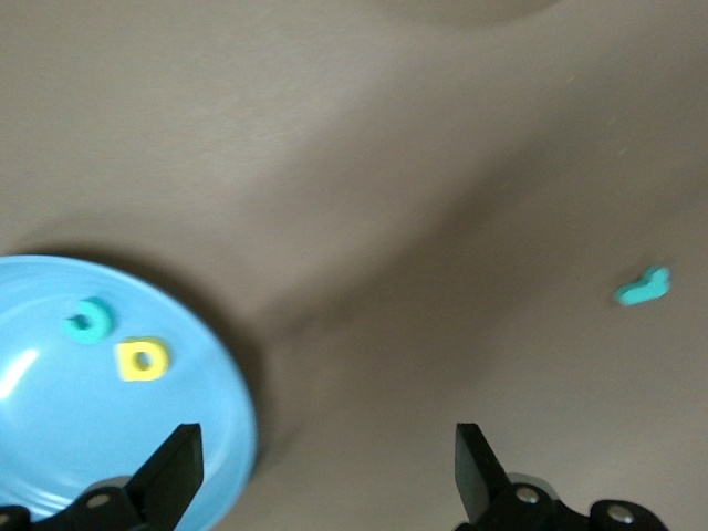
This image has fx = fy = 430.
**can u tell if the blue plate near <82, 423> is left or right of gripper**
left

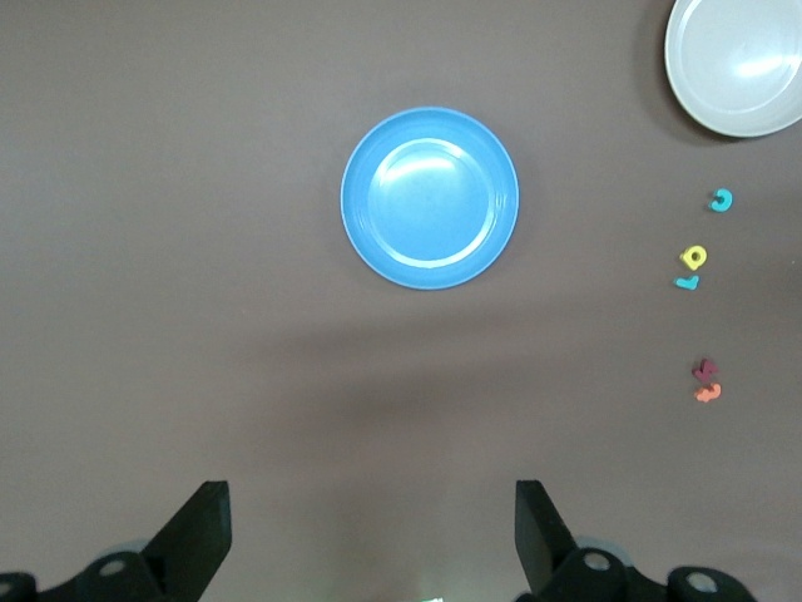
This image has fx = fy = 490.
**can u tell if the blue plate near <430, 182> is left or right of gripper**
right

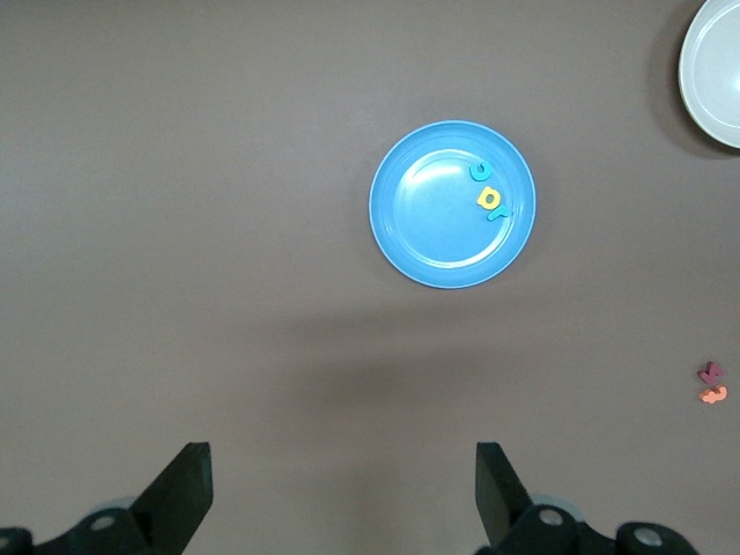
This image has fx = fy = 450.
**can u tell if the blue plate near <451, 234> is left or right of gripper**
right

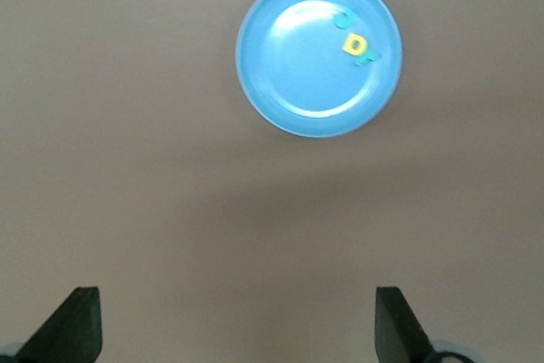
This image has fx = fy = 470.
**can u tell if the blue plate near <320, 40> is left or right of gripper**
right

